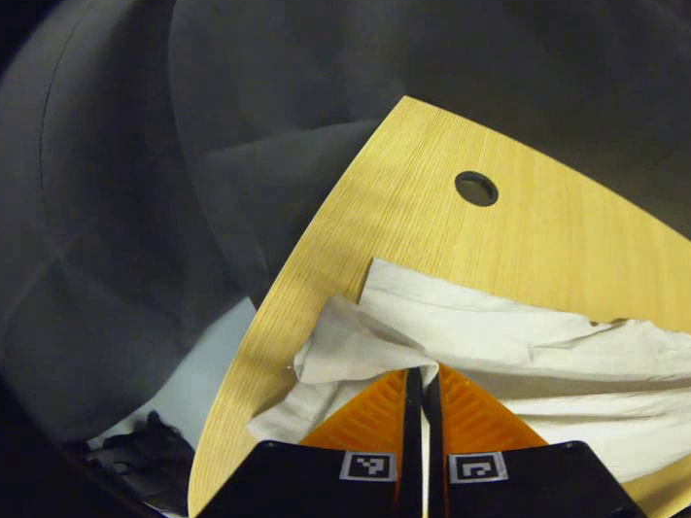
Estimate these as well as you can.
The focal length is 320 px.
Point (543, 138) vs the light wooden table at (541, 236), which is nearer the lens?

light wooden table at (541, 236)

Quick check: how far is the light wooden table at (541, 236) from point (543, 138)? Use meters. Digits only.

0.189

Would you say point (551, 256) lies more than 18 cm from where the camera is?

Yep.

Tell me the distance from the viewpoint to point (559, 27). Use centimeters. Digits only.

18.1

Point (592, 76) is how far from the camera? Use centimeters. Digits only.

21.5

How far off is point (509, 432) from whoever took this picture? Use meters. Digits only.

0.075

